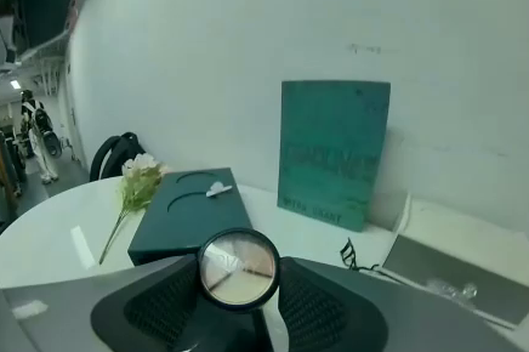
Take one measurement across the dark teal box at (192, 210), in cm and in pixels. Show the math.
True size: about 14.9 cm
Edge pixels: (141, 222), (242, 200)
Apparent size = sqrt((242 - 141)^2 + (222 - 200)^2) = 103 px
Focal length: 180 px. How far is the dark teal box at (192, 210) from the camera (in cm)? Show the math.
Distance = focal length * true size / apparent size = 180 * 14.9 / 103 = 26.0 cm
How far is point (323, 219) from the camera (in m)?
0.32
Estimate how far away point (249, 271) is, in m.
0.09
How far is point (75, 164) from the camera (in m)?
2.76
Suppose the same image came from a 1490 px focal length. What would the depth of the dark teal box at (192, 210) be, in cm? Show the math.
Distance = focal length * true size / apparent size = 1490 * 14.9 / 103 = 215.5 cm
